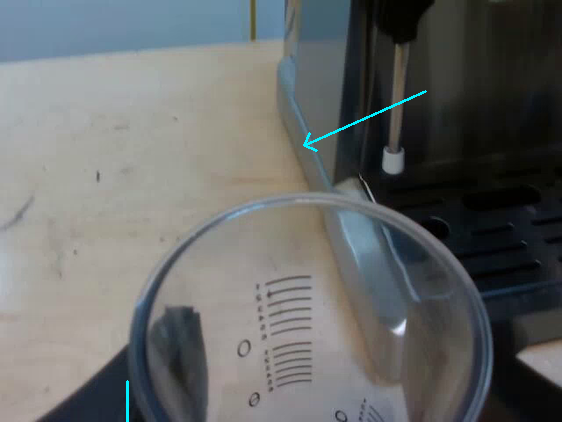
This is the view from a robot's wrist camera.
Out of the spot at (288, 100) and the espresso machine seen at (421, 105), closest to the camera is the espresso machine seen at (421, 105).
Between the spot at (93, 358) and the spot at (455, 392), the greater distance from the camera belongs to the spot at (93, 358).
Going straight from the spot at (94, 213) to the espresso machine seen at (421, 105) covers 26 cm.
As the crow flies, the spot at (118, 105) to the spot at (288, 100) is 18 cm.
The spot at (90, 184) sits 44 cm from the camera.
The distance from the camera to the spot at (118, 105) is 51 cm.
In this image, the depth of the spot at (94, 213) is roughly 42 cm.
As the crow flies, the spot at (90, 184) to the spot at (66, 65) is 20 cm.
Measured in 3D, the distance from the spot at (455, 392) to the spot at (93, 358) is 29 cm.
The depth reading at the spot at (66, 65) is 56 cm.
